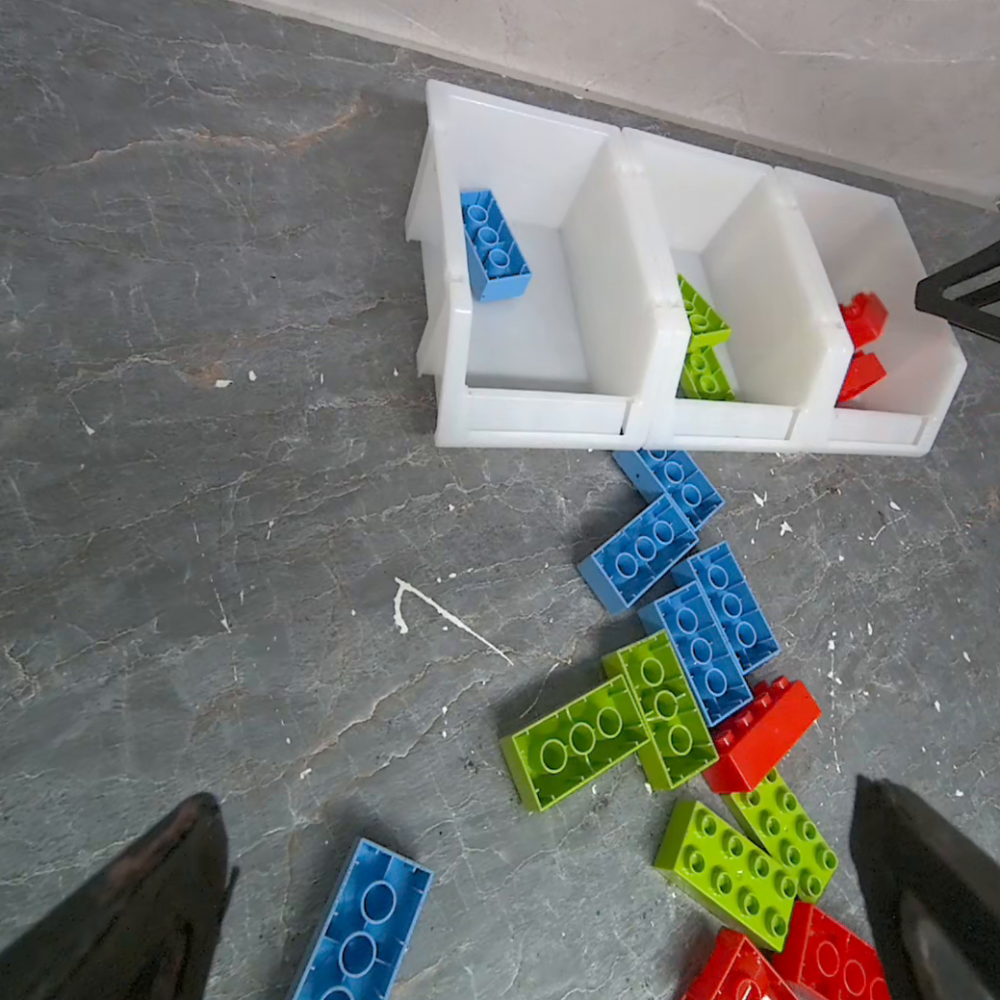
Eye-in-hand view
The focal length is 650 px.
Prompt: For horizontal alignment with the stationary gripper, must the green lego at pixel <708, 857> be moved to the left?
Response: yes

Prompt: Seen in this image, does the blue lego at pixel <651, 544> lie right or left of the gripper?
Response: right

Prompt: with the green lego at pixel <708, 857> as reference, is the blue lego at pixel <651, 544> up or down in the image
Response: up

